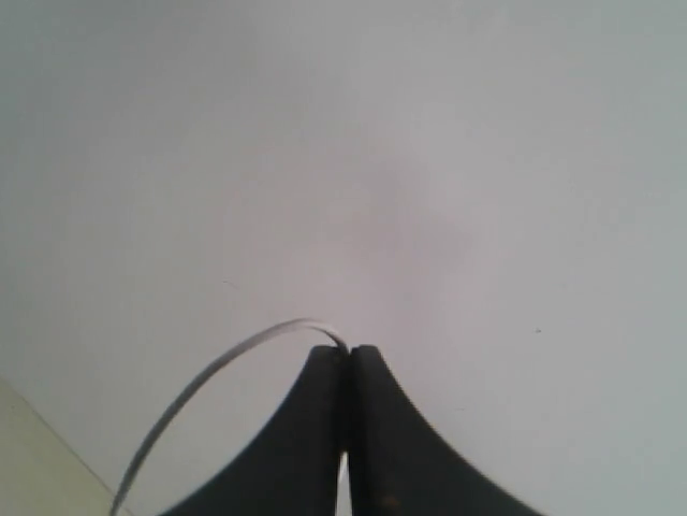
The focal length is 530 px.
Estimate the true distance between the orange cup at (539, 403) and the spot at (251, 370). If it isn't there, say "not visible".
not visible
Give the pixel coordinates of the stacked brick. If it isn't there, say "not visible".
not visible
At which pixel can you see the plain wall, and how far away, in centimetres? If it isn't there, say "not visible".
(484, 161), 51.1 cm
